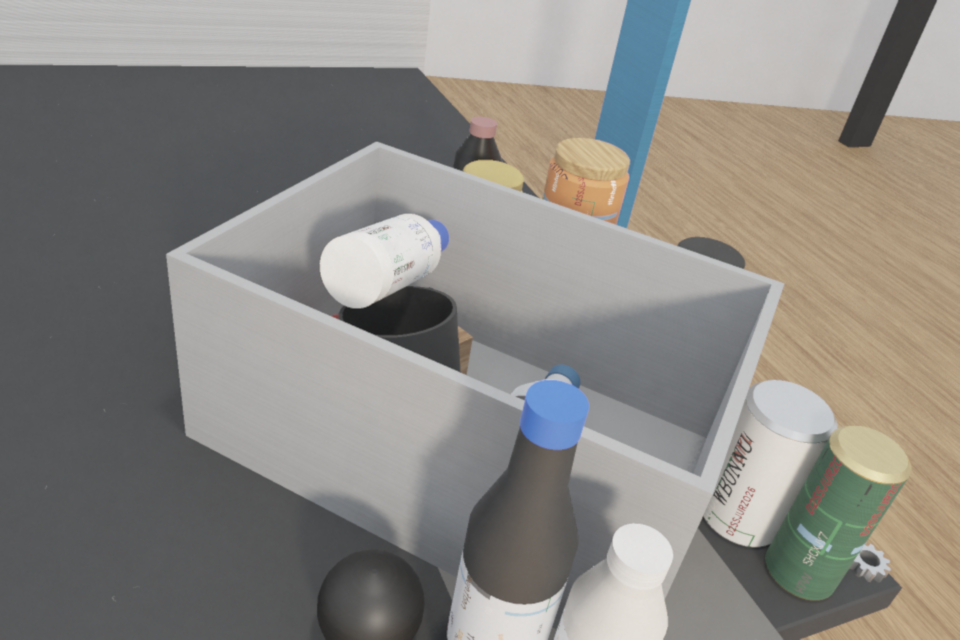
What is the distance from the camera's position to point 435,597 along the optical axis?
1.759ft

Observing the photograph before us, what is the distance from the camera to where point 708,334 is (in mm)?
655

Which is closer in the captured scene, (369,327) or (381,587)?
(381,587)

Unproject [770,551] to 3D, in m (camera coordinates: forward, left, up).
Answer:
(0.591, -0.220, -0.176)

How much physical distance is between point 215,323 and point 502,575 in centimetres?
27.2

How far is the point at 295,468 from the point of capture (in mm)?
578

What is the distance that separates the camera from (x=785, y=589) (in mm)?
578

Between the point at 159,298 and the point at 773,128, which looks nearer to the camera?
the point at 159,298

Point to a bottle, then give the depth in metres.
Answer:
(381, 258), 0.571 metres

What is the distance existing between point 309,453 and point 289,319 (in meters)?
0.113

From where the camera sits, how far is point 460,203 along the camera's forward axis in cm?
70.5

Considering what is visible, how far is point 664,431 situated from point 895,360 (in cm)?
170.0

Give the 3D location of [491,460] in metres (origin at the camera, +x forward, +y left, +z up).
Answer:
(0.479, -0.007, -0.086)

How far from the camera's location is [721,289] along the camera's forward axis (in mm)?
631

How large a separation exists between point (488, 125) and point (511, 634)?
596 millimetres

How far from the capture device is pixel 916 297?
2.417m

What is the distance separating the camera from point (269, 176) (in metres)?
1.007

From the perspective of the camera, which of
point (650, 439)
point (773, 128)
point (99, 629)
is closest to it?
point (99, 629)
